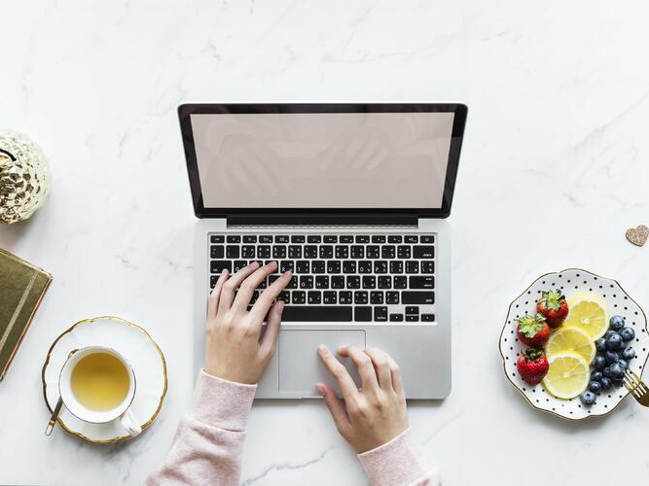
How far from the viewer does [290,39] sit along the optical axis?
3.13 ft

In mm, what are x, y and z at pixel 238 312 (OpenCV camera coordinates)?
(-127, 103, 884)

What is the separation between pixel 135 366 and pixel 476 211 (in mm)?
584

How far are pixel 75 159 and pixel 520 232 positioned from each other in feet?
2.36

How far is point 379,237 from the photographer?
905mm

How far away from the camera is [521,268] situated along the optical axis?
952 millimetres

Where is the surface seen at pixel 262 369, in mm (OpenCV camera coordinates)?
(-93, 190, 892)

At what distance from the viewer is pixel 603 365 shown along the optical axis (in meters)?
0.91

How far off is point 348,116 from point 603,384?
557 mm

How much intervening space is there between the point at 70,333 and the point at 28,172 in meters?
0.25

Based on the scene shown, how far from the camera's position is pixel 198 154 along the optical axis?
0.83m

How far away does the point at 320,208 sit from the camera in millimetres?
883

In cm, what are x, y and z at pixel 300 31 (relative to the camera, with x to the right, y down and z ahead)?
(-4, -34, 96)

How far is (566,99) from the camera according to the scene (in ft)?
3.16

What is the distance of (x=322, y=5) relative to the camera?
96 centimetres

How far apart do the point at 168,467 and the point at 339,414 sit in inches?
10.2

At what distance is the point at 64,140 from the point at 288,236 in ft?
1.30

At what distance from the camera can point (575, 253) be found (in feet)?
3.14
